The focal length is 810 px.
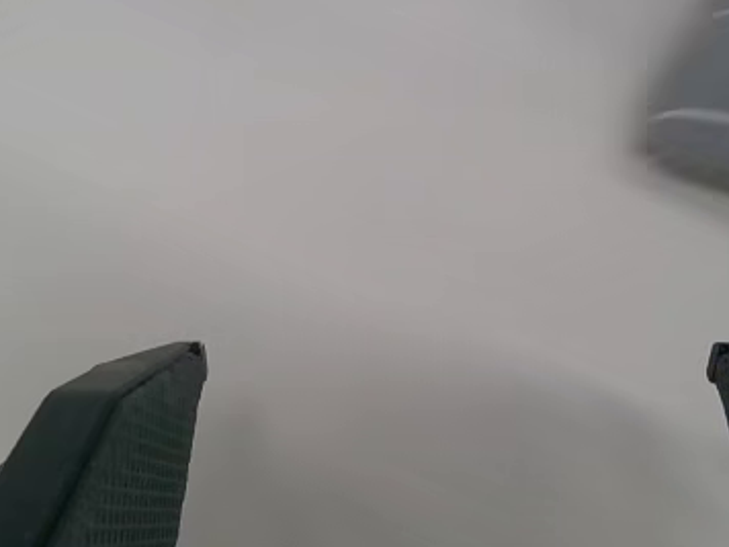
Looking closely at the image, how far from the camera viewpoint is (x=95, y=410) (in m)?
0.073

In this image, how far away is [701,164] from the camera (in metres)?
0.187

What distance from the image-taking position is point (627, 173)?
197mm

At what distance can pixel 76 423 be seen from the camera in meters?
0.072

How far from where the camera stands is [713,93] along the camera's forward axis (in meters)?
0.187
